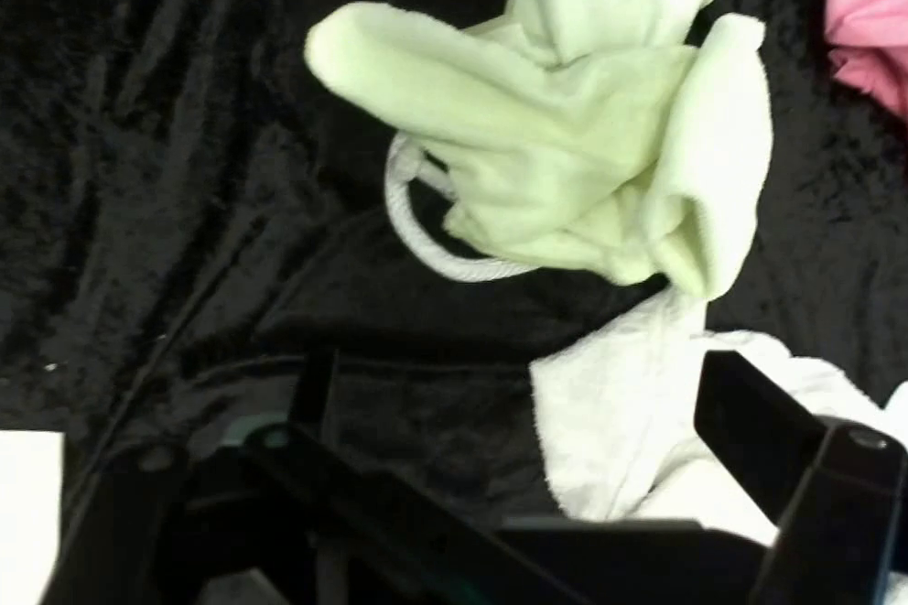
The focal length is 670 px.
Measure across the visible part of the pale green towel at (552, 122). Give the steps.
Physical size ~ 21.0 cm
Edges: (385, 122), (770, 122)
Apparent size = 770 - 385 = 385 px
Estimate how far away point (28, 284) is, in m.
0.370
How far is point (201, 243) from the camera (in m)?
0.379
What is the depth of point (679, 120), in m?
0.327
